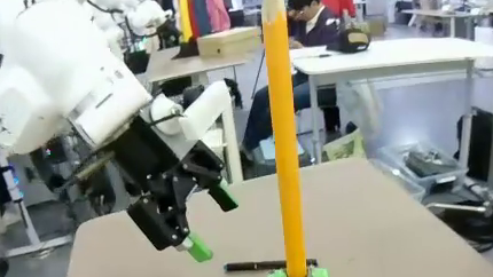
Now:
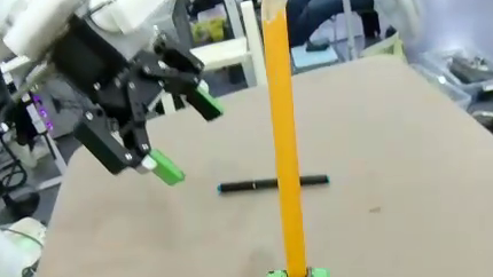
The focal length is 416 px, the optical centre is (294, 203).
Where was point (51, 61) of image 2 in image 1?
[109, 150]
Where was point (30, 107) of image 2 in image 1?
[7, 173]
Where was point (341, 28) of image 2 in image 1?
[305, 122]
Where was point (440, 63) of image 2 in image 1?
[397, 157]
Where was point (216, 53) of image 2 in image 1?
hidden
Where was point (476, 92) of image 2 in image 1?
[430, 184]
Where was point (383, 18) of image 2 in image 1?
[344, 114]
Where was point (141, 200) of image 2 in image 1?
[153, 274]
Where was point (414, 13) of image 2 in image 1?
[374, 108]
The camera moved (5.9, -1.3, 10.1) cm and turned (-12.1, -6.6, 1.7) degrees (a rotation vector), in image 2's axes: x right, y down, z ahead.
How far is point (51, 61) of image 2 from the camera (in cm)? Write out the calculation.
Same point in image 1: (109, 150)
Lens distortion: too large to triangulate
Depth ≈ 28.8 cm
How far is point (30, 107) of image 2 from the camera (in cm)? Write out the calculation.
Same point in image 1: (7, 173)
Lens distortion: too large to triangulate
Depth ≈ 187.0 cm
